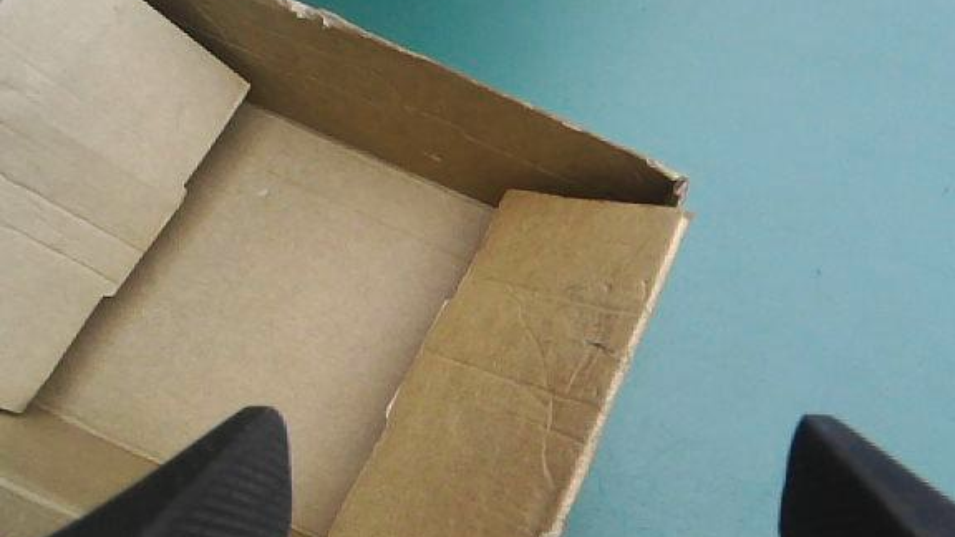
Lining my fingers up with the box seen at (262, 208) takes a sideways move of 14 centimeters left.
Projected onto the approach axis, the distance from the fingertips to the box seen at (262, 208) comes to 29 centimeters.
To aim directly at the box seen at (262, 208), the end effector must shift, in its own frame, down.
